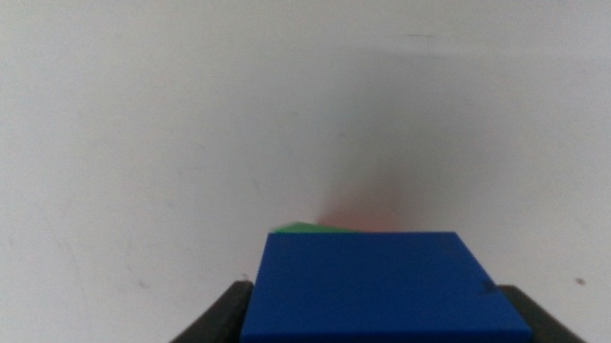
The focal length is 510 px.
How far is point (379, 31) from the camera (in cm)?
28.8
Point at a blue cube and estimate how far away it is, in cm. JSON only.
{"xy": [383, 317], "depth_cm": 10.5}
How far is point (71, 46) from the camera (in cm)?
29.2
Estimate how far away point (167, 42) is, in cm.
29.1
